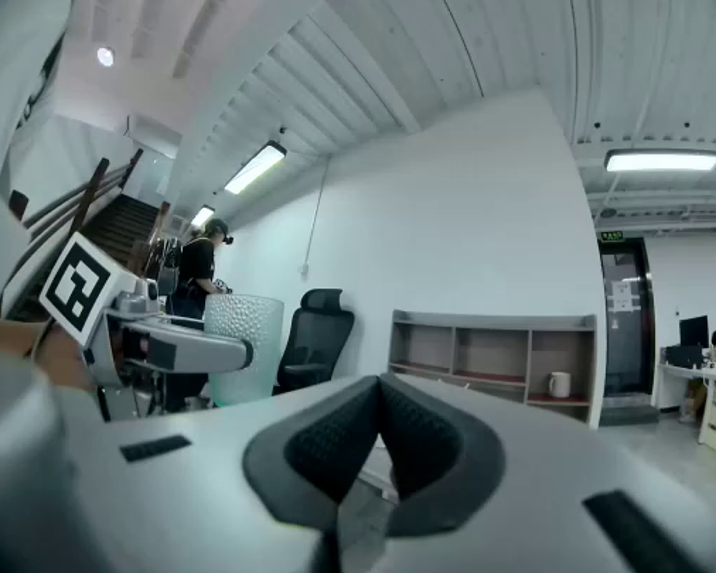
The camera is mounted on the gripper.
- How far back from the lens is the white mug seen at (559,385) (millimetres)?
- ~575 millimetres
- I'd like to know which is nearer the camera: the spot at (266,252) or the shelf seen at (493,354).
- The shelf seen at (493,354)
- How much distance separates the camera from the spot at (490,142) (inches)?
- ~38.0 inches
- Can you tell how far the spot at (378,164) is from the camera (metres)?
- ~1.509 metres
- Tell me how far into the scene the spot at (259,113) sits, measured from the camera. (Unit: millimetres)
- ~1501 millimetres
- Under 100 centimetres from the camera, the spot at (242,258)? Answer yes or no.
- No
